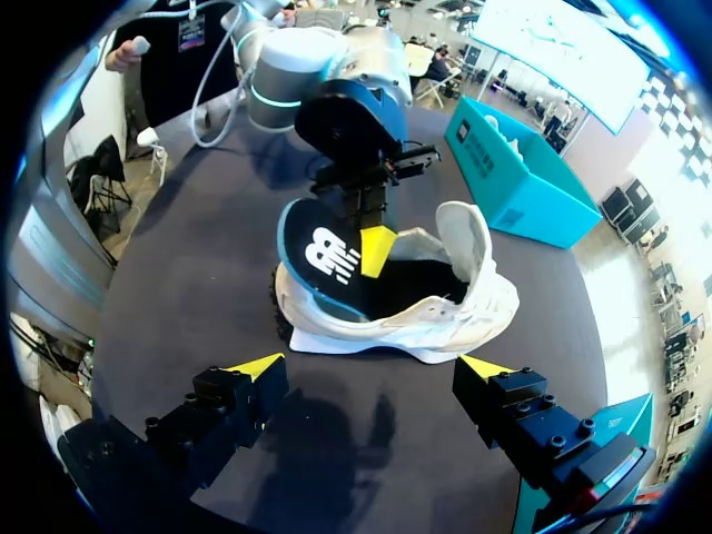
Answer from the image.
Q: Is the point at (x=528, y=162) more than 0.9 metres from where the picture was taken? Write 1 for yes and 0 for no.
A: 0
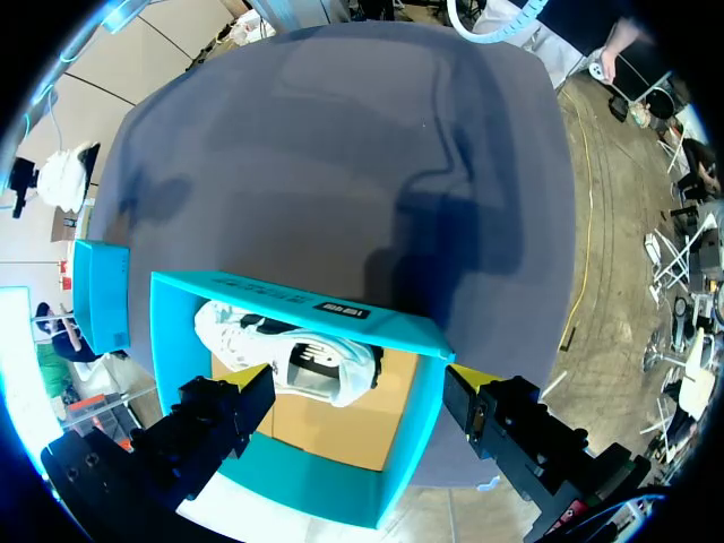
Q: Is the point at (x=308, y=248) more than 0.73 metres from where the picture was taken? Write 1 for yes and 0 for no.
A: 0
